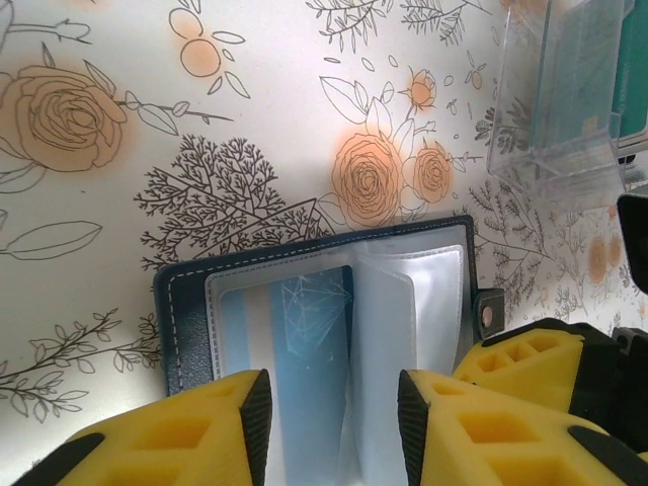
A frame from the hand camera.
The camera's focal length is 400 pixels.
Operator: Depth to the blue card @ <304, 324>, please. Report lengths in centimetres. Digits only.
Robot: 14.4
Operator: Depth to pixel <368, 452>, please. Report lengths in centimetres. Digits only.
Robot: 15.5
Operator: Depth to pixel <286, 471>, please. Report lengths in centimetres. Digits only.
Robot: 14.0
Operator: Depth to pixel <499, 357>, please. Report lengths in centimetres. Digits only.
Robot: 16.4
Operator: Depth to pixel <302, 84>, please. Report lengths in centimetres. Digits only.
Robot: 14.2
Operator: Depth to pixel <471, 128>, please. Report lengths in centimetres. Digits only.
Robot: 20.7
